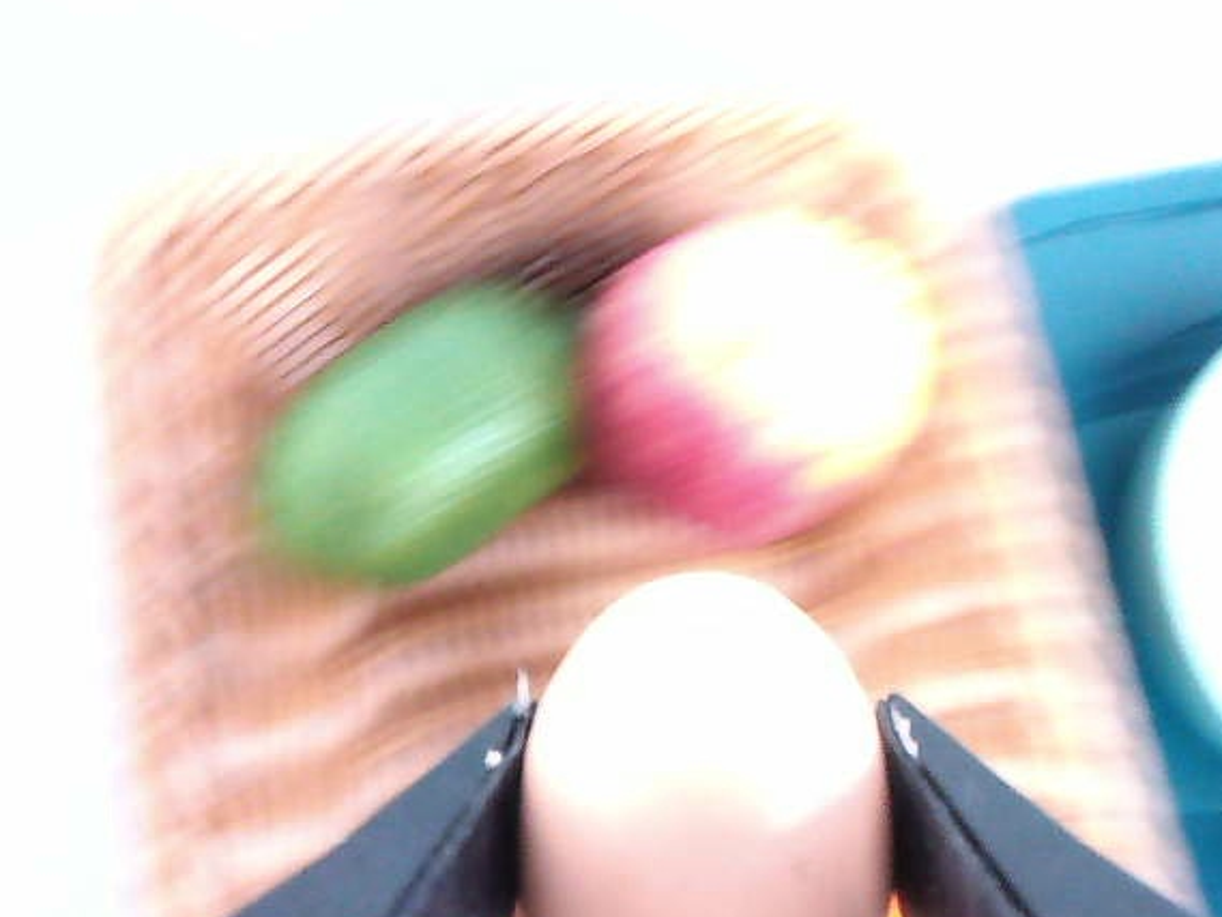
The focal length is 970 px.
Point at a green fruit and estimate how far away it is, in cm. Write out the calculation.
Location: (437, 430)
Edge pixels: (272, 546), (574, 337)
Span in the image = √((574 − 272)² + (546 − 337)²) = 367 px
Actual span ≈ 8.7 cm
Depth = focal length × actual span / span in the image = 970 × 8.7 / 367 = 23.0 cm
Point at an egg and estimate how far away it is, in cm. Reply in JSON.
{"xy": [709, 845], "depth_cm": 9.8}
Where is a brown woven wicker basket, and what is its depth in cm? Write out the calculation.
Location: (293, 699)
Edge pixels: (121, 548), (1081, 492)
Span in the image = √((1081 − 121)² + (548 − 492)²) = 962 px
Actual span ≈ 25.4 cm
Depth = focal length × actual span / span in the image = 970 × 25.4 / 962 = 25.6 cm
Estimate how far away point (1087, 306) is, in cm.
31.4
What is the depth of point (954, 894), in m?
0.10
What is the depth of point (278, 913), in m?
0.08
